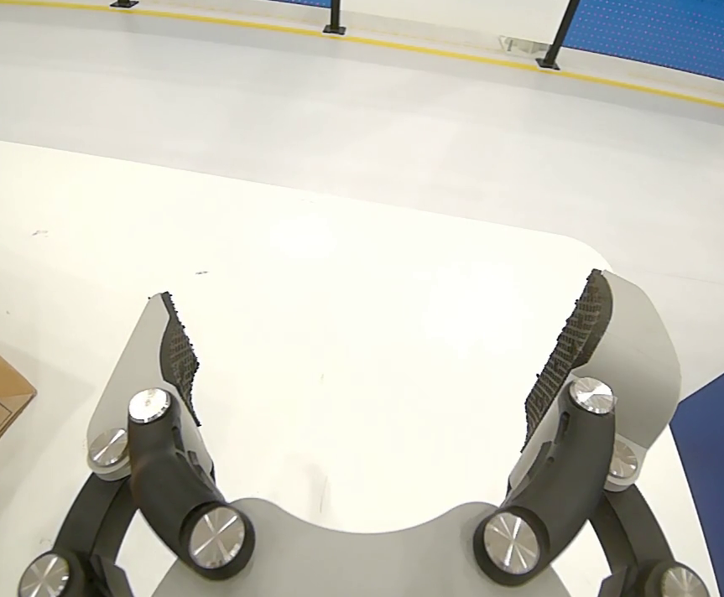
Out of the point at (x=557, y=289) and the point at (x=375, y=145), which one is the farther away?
point at (x=375, y=145)

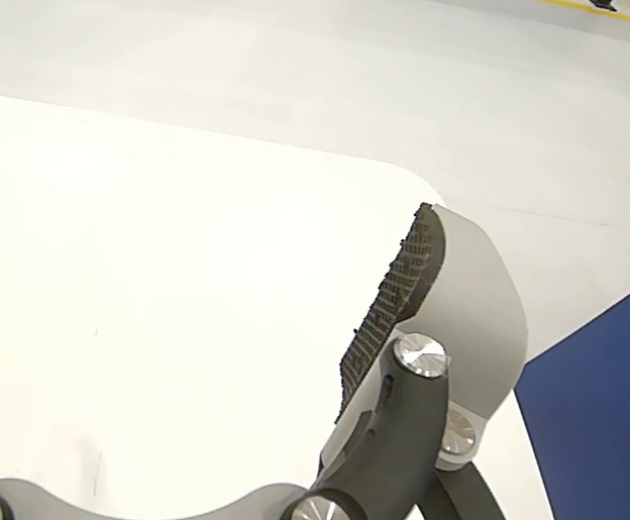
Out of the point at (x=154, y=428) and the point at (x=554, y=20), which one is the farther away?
point at (x=554, y=20)

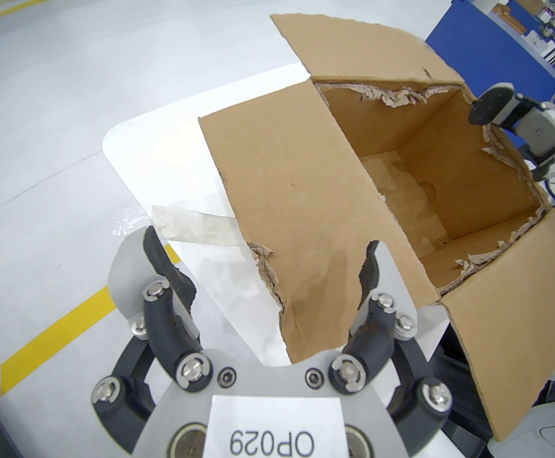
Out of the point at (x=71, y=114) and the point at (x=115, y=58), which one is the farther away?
point at (x=115, y=58)

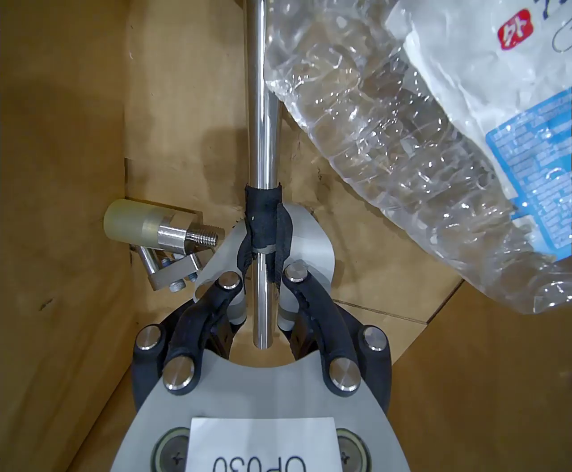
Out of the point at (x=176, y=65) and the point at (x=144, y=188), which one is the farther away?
point at (x=144, y=188)

